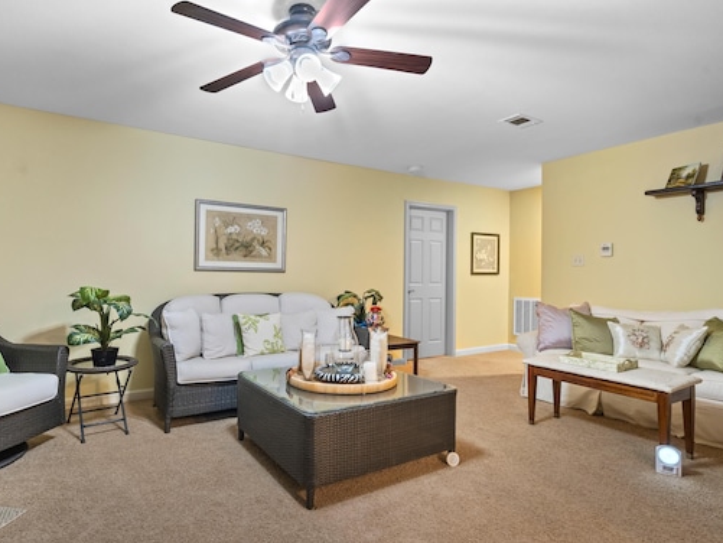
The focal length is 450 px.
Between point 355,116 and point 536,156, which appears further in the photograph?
point 536,156

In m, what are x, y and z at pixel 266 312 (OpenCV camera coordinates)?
(-0.89, 0.38, 4.11)

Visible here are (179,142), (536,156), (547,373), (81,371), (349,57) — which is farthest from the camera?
(536,156)

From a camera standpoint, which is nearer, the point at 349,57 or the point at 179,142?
the point at 349,57

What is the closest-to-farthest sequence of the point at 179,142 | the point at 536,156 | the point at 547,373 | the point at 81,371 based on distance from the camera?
the point at 81,371 → the point at 547,373 → the point at 179,142 → the point at 536,156

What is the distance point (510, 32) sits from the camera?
7.94 ft

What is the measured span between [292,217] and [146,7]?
8.87 feet

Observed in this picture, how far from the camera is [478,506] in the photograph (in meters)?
2.22

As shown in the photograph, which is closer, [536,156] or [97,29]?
[97,29]

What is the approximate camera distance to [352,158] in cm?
485

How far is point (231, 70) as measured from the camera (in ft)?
9.10

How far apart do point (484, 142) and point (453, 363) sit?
9.01ft

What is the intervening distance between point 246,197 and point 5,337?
7.53 feet

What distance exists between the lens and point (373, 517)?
2.07m

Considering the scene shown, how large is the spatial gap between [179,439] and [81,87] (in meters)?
2.47

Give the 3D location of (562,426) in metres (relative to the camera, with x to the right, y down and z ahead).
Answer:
(1.48, 1.15, 3.47)

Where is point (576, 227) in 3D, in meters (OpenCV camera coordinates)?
(2.21, -0.46, 4.87)

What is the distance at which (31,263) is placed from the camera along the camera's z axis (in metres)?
3.27

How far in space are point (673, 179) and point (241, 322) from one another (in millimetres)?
3891

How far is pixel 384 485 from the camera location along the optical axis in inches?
93.7

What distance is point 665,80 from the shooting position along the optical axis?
3.06 meters

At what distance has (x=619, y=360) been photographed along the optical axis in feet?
10.4

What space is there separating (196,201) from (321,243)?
1.40 m
